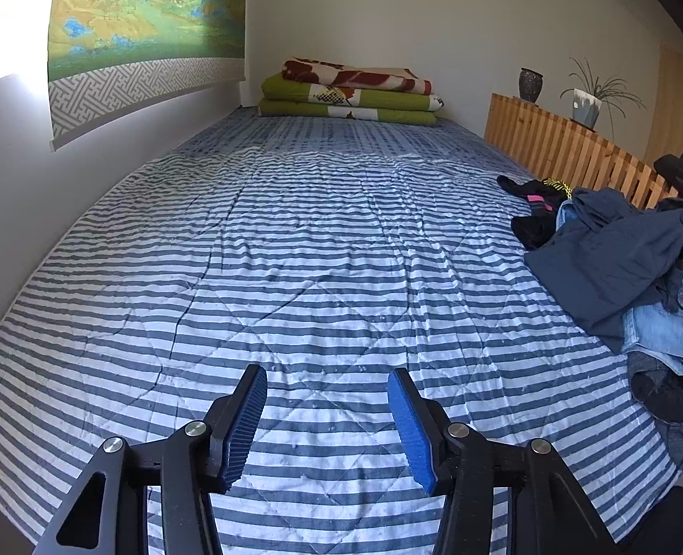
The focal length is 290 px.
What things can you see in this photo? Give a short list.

bed, folded bedding, clothes, potted plant, dark vase, wall hanging, gripper

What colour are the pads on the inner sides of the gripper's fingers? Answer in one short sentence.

The pads are blue.

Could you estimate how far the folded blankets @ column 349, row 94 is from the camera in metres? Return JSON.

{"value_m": 1.258}

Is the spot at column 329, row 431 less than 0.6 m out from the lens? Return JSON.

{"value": true}

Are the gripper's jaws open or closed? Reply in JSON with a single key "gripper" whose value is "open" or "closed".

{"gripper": "open"}

